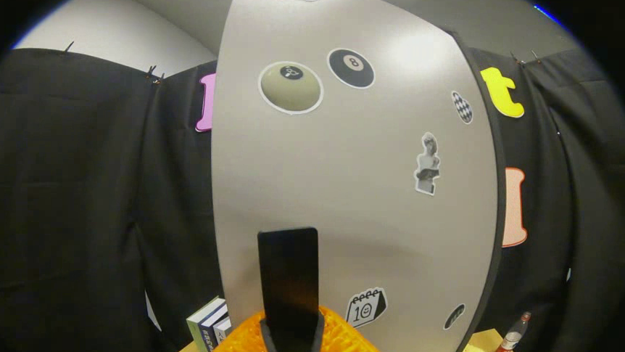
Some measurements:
**What depth does the camera see the spot at <108, 138> at?**
Looks like 64.2 centimetres.

**How far away from the viewer does the spot at <369, 136> sit?**
16.4 centimetres or so.

**Assess if the spot at <289, 196> is at a larger distance from the camera than the spot at <133, 86>. Reply YES or NO.**
NO

**The spot at <165, 339> and the spot at <326, 129>: which one is nearer to the camera?**
The spot at <326, 129>, I think.

**How far does the spot at <308, 186> lie from the point of view of this shot?**
It's about 14.2 centimetres away.

